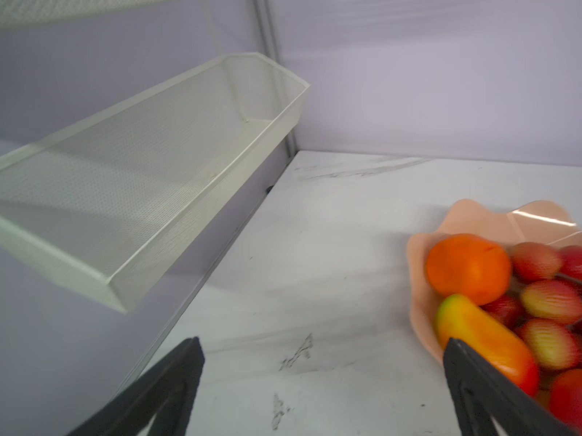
TCP approach offset of the fruit bowl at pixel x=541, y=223: 20.1 cm
distance, fingertips to the orange at pixel x=468, y=264: 20.2 cm
end effector lateral offset to the fruit bowl: 26.8 cm to the right
